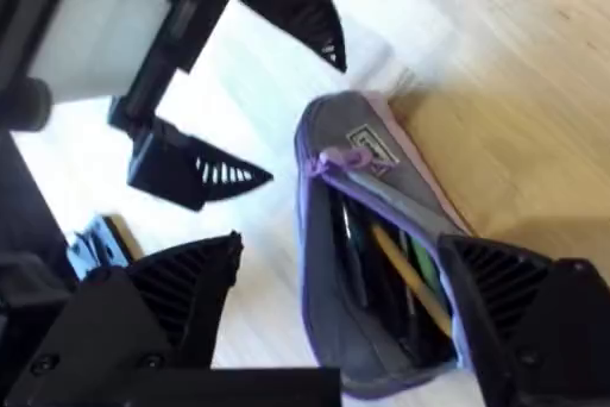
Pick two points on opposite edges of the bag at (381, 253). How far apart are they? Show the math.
Physical size ≈ 21.6 cm
Opposite edges: (376, 99), (387, 395)
Size in the image = √((387 - 376)² + (395 - 99)²) = 296 px
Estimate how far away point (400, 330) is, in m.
0.314
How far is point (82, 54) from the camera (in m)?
0.185
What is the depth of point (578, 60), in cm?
30.8
